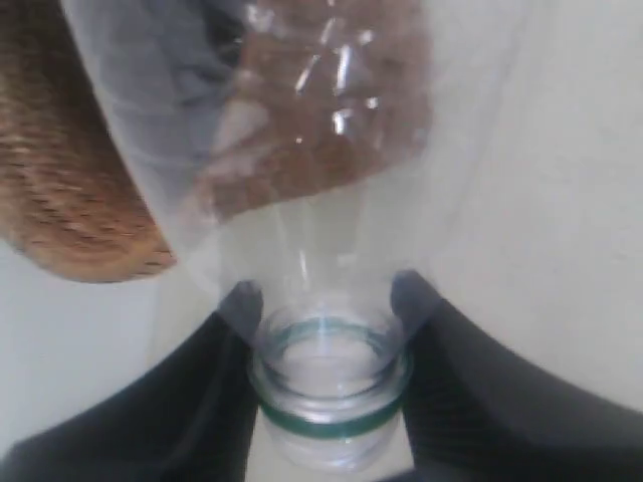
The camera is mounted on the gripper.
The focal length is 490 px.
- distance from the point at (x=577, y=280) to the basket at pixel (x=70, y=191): 32.7 centimetres
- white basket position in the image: not in this picture
